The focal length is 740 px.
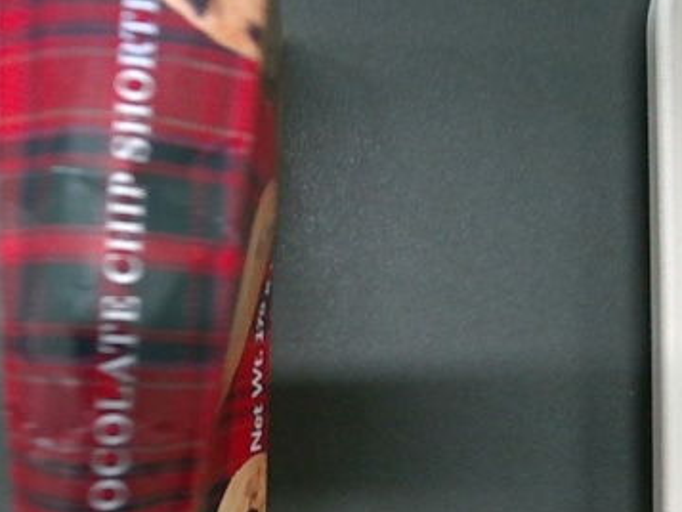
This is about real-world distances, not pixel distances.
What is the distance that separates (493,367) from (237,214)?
118 millimetres

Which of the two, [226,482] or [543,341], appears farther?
[543,341]

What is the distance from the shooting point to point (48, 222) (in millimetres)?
84

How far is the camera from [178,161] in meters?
0.087

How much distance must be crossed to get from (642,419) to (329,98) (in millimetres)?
114

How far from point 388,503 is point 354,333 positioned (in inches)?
1.75

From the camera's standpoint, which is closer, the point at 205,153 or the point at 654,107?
the point at 205,153

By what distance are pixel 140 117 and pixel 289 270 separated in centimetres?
10.7

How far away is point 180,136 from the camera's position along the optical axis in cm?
8.7

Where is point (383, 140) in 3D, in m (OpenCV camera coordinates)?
(0.010, -0.029, 0.195)

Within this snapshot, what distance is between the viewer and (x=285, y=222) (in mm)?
191

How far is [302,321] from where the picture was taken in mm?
189

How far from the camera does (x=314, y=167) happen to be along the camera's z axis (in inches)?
7.59

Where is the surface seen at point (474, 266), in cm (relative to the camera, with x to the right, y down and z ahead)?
(3.3, 0.3, 19.4)

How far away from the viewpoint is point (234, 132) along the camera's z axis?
0.090 metres

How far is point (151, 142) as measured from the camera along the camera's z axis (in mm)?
85

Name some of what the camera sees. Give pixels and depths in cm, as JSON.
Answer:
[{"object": "red cookie box", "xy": [132, 318], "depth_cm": 8.5}]

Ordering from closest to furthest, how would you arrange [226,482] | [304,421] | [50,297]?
[50,297]
[226,482]
[304,421]
